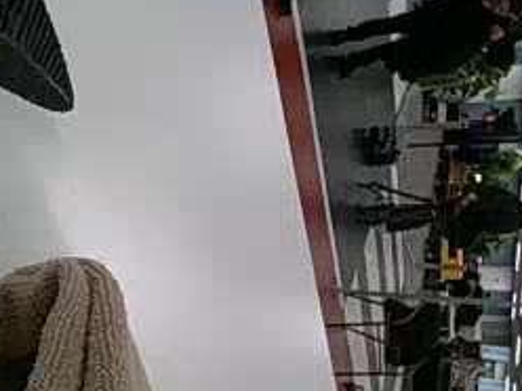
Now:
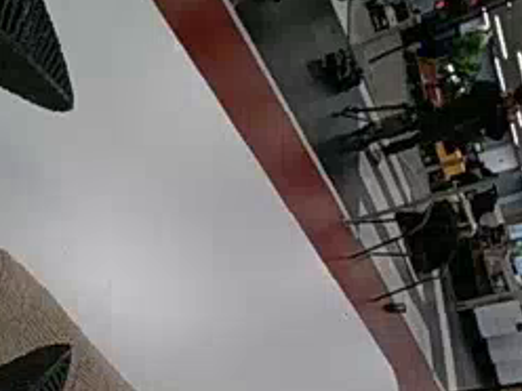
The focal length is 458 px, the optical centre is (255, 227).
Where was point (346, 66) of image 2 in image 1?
[386, 143]
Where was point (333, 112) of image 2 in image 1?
[360, 182]
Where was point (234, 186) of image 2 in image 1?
[282, 257]
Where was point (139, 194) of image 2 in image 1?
[204, 250]
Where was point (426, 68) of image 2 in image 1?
[456, 170]
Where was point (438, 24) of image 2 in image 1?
[481, 135]
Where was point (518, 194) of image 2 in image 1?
[502, 317]
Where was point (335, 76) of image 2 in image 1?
[373, 149]
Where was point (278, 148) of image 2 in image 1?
hidden
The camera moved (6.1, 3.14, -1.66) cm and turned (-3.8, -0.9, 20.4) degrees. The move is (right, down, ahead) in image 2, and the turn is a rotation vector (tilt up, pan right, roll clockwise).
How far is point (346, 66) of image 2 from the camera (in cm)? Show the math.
In image 1: (386, 143)
Lens distortion: small
Without the rotation = (386, 143) rotated by (3.8, 0.9, -20.4) degrees = (352, 69)
Shift in x = 352 - 346 = 6 px, too small to triangulate
Depth ~ 441.1 cm
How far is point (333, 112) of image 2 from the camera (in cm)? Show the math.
In image 1: (360, 182)
Lens distortion: small
Without the rotation = (360, 182) rotated by (3.8, 0.9, -20.4) degrees = (341, 116)
Shift in x = 341 - 333 = 8 px, too small to triangulate
Depth ~ 409.4 cm
